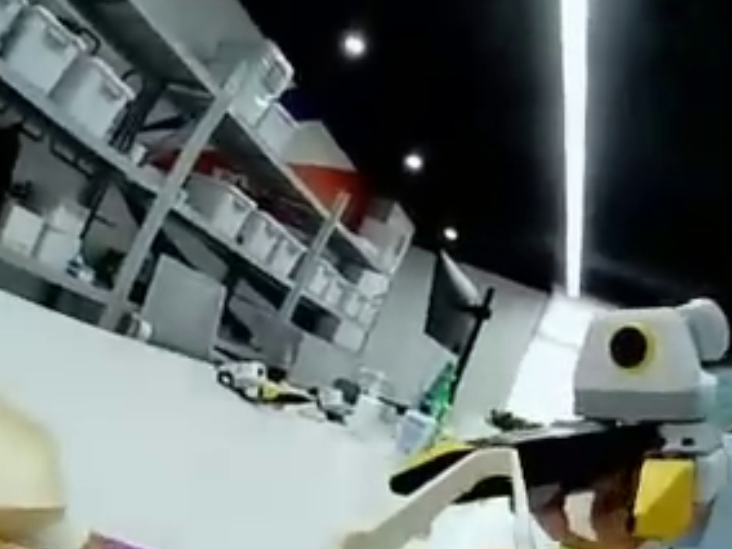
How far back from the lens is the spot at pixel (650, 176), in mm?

Looks like 3423 mm.

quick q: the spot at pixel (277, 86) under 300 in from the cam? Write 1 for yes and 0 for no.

1

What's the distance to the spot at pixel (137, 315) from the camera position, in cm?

The camera is 247.3 cm from the spot at pixel (137, 315).

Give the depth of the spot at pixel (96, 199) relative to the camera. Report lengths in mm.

2814 mm or so.

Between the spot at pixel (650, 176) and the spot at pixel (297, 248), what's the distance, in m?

Roughly 2.559 m in a straight line.

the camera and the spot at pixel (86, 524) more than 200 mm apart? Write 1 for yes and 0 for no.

1

